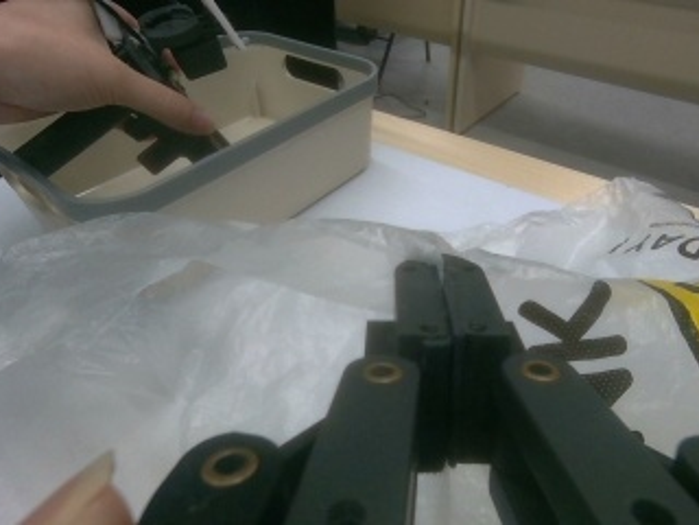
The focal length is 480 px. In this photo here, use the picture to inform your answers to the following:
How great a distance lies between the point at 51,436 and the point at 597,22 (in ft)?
5.285

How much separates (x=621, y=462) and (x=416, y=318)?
0.041m

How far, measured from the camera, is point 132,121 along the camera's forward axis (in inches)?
12.50

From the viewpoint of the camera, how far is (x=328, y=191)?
42.1 centimetres

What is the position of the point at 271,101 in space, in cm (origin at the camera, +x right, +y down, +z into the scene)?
(-8.2, -17.2, 51.9)

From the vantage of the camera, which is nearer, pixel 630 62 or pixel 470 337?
pixel 470 337

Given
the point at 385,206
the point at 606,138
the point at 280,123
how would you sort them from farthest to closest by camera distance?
the point at 606,138 → the point at 385,206 → the point at 280,123

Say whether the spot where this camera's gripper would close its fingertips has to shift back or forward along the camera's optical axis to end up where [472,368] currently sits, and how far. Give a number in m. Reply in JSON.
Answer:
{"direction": "back", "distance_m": 0.033}

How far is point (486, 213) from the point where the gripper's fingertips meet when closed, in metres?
0.300

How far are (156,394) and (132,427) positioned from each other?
21 millimetres

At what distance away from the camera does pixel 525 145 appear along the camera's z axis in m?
1.822

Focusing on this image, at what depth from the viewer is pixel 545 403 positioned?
0.061 meters

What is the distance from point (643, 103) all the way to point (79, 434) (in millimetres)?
2479

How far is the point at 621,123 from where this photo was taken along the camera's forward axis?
6.338ft

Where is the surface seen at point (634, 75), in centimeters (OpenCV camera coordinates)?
(86.0, -56.5, 135.3)

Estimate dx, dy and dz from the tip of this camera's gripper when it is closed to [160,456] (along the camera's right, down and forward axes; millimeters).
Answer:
(-117, 94, 145)

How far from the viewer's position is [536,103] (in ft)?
6.844

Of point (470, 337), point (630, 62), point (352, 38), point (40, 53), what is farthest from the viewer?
point (352, 38)

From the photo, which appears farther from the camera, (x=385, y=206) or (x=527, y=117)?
(x=527, y=117)

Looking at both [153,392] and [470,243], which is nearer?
[153,392]

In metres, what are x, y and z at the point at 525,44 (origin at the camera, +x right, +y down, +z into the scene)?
(0.582, -0.719, 1.516)

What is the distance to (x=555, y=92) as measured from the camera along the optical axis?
216.9 cm

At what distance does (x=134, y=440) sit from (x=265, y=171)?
18.9cm

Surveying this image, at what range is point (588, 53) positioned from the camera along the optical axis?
4.606ft

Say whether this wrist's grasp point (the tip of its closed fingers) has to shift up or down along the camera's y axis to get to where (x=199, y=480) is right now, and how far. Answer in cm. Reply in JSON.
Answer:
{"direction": "down", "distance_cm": 1.8}

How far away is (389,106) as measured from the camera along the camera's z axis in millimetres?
2130
